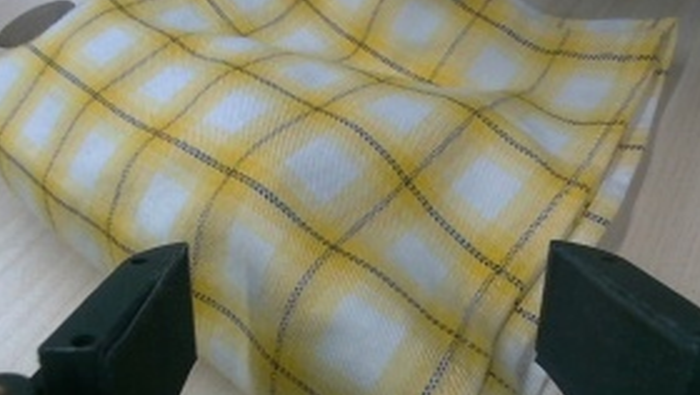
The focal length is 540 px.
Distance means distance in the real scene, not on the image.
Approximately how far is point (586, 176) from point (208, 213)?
0.308ft

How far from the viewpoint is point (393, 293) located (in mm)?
104

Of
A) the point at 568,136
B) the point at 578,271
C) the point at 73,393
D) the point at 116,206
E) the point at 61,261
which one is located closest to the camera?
the point at 73,393

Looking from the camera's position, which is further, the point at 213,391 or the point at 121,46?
the point at 121,46

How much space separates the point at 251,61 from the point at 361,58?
0.049 m

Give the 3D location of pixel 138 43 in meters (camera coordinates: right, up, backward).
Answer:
(-0.063, 0.046, -0.162)

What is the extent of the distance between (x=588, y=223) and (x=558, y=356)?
0.054m

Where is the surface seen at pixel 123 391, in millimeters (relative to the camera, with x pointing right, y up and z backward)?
(-29, -24, -66)

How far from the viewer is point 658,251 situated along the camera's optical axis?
0.139 m

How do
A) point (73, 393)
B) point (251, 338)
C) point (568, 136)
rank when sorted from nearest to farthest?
point (73, 393)
point (251, 338)
point (568, 136)

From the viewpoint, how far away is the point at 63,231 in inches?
5.93

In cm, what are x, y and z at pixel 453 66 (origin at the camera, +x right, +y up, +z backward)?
(3.3, 4.2, -18.0)

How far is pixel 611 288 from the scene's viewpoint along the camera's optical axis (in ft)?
0.261

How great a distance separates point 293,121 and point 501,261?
59 mm

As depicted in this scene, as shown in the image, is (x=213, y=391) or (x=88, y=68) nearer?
(x=213, y=391)

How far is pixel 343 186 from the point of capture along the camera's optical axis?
0.120 meters

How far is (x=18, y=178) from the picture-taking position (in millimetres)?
157

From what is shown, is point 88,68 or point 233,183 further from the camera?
point 88,68

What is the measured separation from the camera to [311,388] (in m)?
0.101

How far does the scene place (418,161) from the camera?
5.21 inches

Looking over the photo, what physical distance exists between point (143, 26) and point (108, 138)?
1.89 inches

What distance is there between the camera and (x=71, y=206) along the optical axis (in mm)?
141
